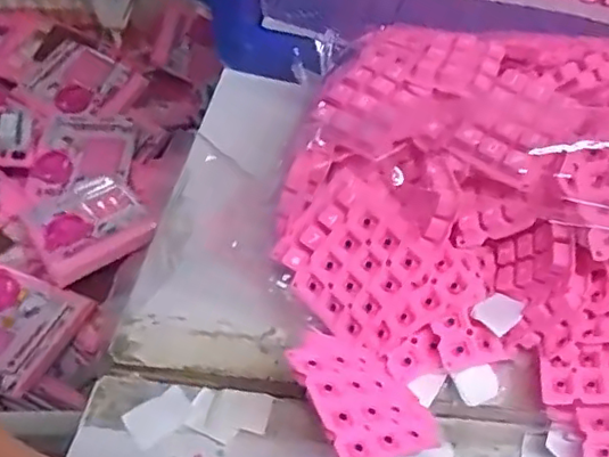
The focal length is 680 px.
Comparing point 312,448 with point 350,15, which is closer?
point 312,448

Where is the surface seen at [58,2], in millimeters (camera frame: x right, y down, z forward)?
(-404, -376, 1208)

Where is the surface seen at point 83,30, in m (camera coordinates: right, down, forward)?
(-0.371, -0.339, 1.233)

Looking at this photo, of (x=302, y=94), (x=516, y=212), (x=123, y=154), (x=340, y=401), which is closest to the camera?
(x=340, y=401)

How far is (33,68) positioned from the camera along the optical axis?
3.911ft

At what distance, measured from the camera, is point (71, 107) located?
3.574 ft

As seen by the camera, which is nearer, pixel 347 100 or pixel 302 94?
pixel 347 100

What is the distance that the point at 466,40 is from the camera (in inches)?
14.45

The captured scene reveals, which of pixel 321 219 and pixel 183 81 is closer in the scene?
pixel 321 219

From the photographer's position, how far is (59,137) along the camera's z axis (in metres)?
1.037

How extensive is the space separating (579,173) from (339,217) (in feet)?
0.383

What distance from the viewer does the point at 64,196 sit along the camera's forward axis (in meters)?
0.947

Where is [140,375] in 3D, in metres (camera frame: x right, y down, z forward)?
(-0.081, 0.074, 0.361)

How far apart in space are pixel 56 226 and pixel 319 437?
619mm

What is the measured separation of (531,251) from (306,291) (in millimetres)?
115

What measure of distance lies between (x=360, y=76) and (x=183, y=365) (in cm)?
17.3

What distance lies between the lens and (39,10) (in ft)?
4.004

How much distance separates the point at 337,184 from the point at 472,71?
94mm

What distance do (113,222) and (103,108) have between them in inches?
10.32

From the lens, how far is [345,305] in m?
0.327

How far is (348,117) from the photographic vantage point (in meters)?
0.347

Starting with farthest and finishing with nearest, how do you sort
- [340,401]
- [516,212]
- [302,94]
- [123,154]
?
[123,154], [302,94], [516,212], [340,401]

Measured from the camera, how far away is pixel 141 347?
35.7 centimetres
